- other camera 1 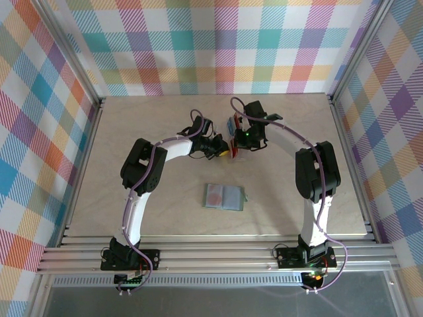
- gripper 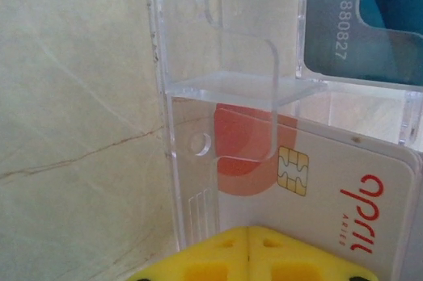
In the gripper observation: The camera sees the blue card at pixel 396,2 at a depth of 6.7 centimeters.
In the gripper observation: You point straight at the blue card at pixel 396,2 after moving 3.1 centimeters right and 6.6 centimeters up.
